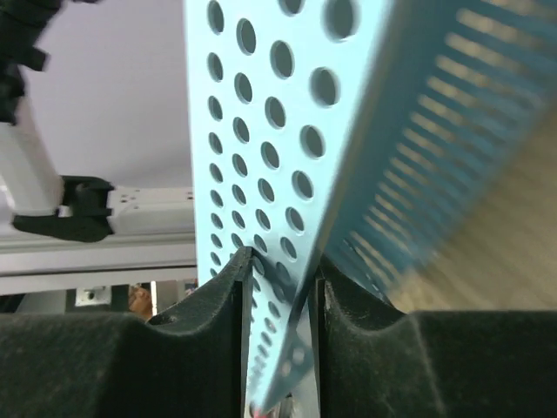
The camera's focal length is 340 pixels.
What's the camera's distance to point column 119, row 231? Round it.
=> 0.56 m
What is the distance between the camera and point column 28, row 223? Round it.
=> 0.49 m
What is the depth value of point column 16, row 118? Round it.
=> 0.39 m
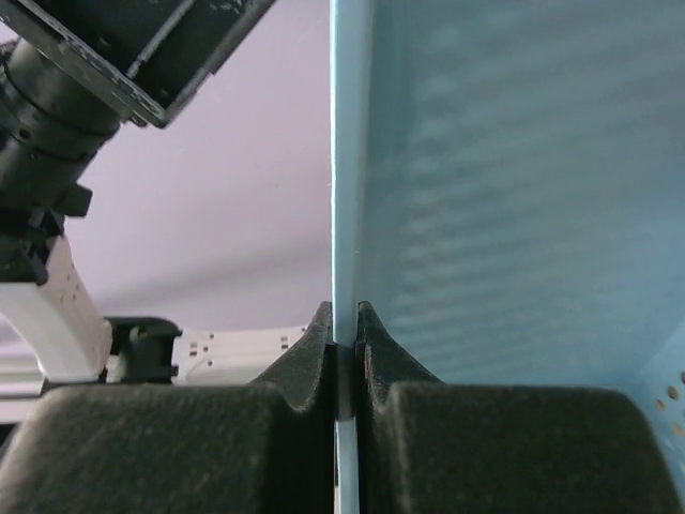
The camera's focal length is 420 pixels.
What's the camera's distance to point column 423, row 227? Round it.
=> 0.18 m
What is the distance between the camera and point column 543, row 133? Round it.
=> 0.16 m
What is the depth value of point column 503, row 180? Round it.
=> 0.17 m
